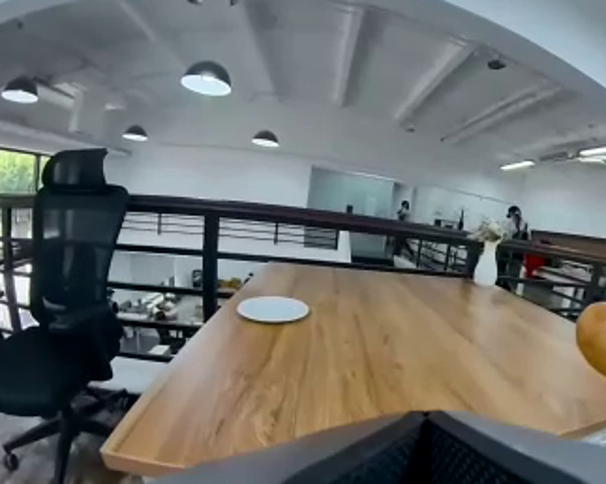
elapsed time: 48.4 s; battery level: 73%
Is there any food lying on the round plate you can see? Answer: No, it's empty.
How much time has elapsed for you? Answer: 48.4 s
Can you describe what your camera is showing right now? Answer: I see a wooden table with a white plate and a vase of flowers on it, next to a black office chair and a dark railing, in a bright room with hanging lamps.
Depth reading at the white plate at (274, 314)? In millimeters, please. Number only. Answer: 625
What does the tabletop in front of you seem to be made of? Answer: It seems to be made of wood.
